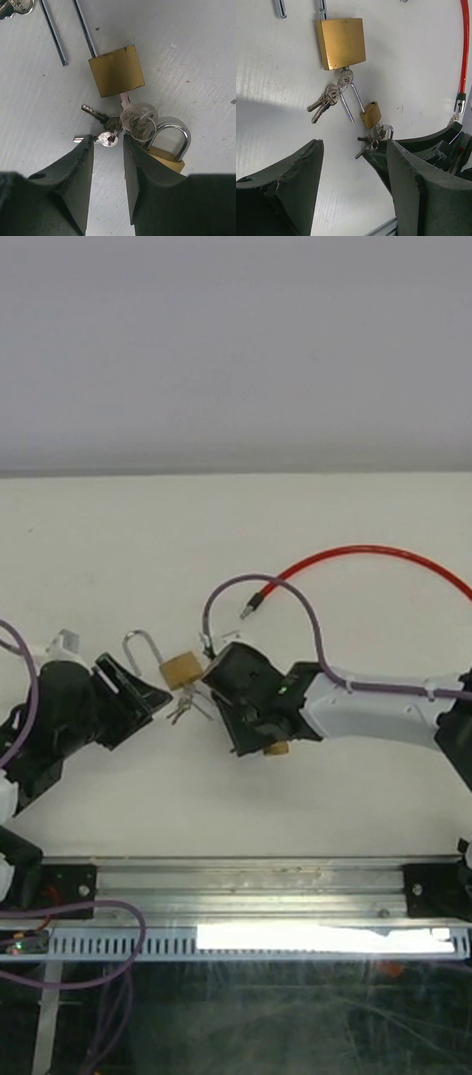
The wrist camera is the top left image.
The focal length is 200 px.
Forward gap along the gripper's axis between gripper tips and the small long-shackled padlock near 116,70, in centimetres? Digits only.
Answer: 1.6
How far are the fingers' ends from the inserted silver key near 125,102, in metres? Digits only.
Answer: 0.032
